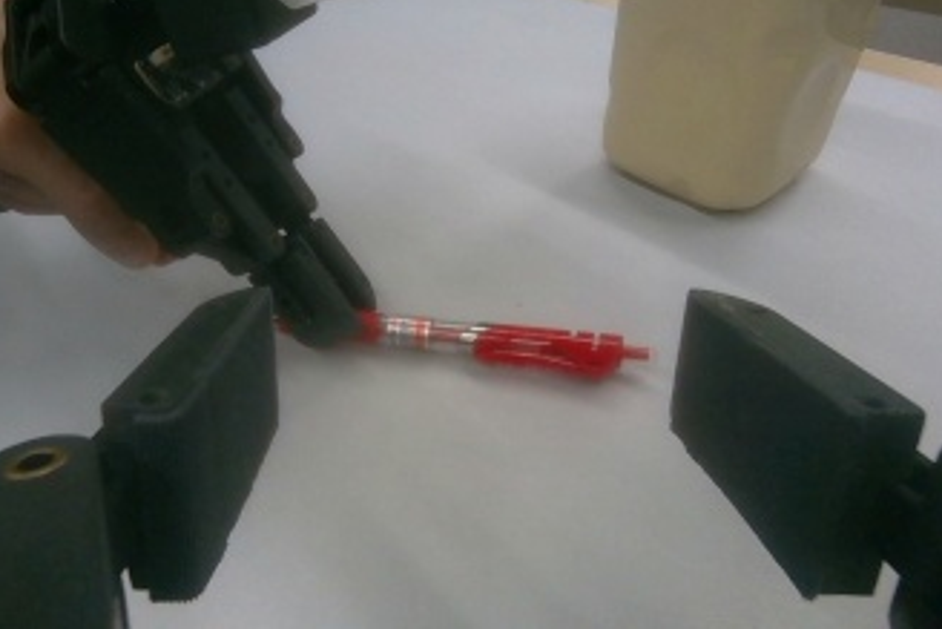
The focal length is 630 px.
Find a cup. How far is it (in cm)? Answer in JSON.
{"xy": [748, 12], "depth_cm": 22.3}
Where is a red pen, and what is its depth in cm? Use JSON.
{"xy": [587, 354], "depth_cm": 21.2}
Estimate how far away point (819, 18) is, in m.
0.221
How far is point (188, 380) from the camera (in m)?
0.072
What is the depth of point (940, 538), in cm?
6.1
